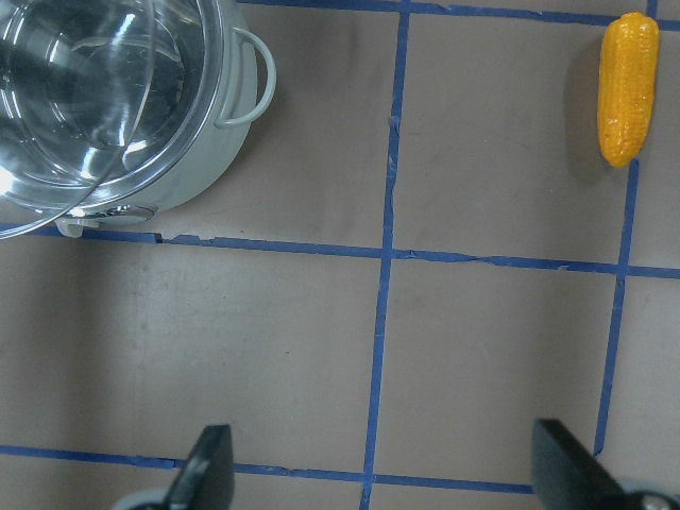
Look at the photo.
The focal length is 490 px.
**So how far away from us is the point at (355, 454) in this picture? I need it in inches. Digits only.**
20.3

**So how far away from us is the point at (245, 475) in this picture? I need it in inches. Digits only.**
20.5

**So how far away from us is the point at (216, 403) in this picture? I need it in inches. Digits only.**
20.2

